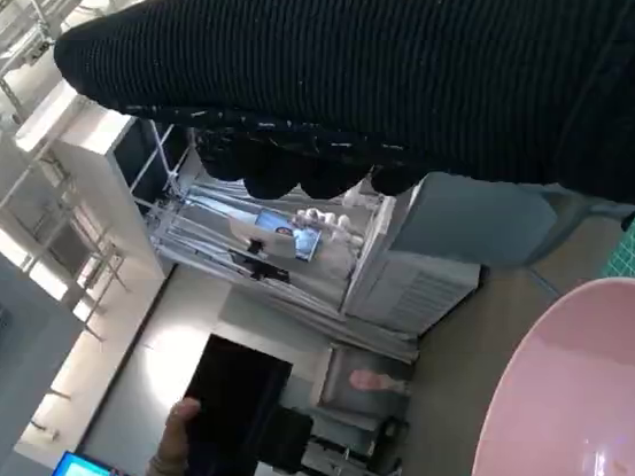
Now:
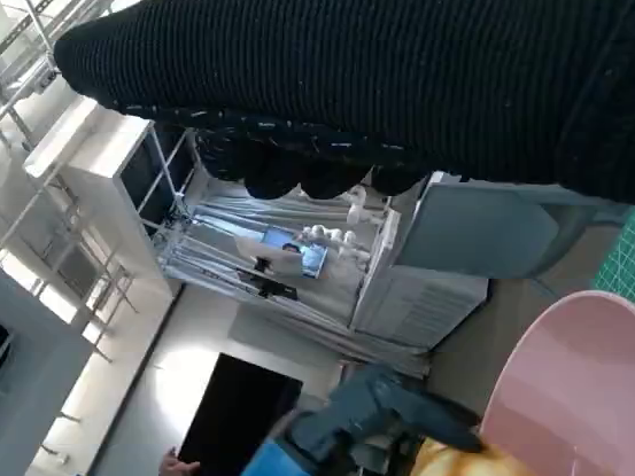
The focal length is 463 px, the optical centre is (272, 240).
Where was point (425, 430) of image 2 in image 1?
moved
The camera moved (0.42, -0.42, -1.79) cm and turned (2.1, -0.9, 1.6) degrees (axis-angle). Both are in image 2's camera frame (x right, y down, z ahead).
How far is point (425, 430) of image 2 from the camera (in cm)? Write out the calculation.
In image 1: it moved, so can't triangulate
Depth by eye ≈ 22.5 cm
